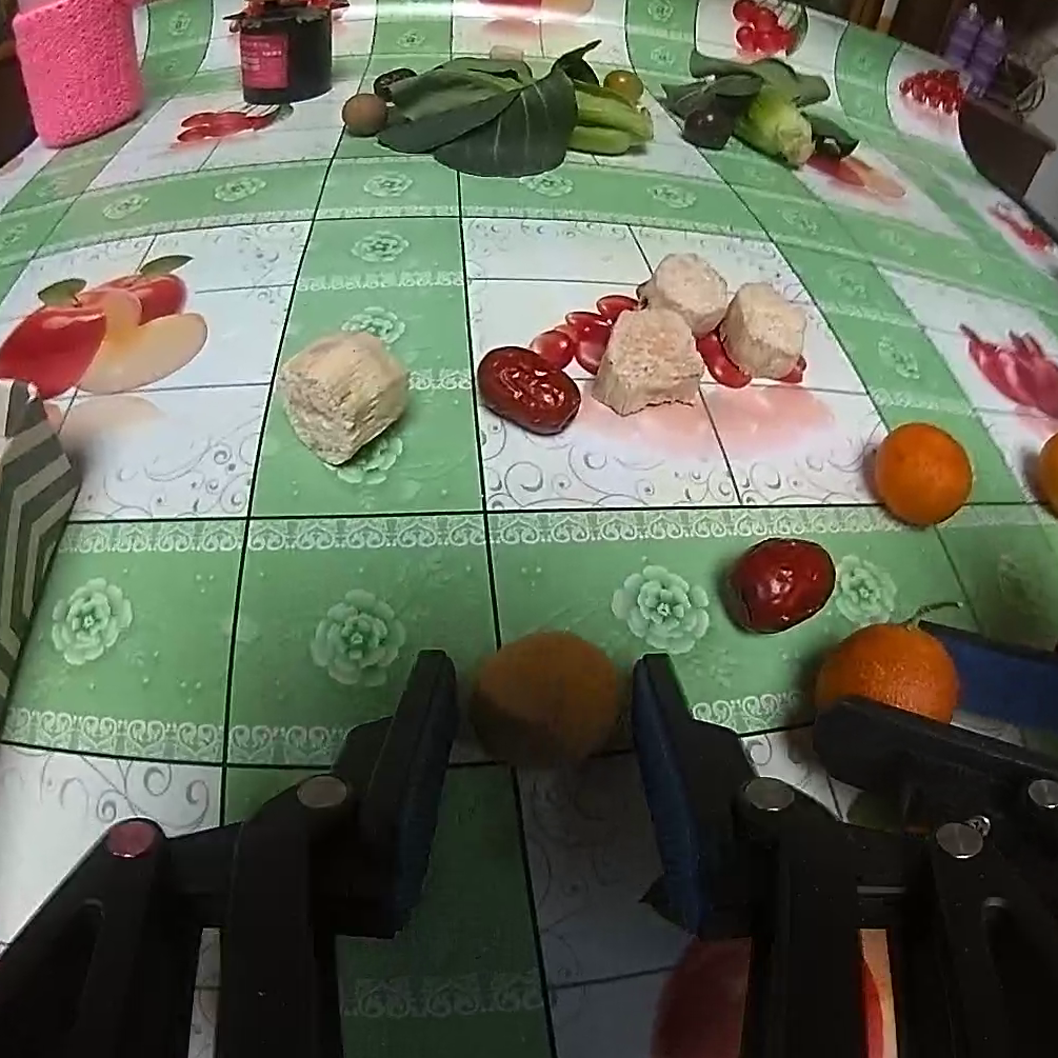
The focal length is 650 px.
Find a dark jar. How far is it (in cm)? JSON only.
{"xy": [282, 33], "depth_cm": 27.0}
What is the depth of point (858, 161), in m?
0.372
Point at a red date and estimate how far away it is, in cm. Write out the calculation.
Location: (534, 394)
Edge pixels: (480, 360), (571, 418)
Apparent span = sqrt((571 - 480)^2 + (418 - 360)^2) = 108 px
Actual span ≈ 2.9 cm
Distance from the camera = focal length * actual span / apparent span = 650 * 2.9 / 108 = 17.5 cm
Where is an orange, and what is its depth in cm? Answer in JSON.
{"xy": [919, 475], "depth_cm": 16.0}
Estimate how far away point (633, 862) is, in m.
0.111
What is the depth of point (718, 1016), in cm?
9.3
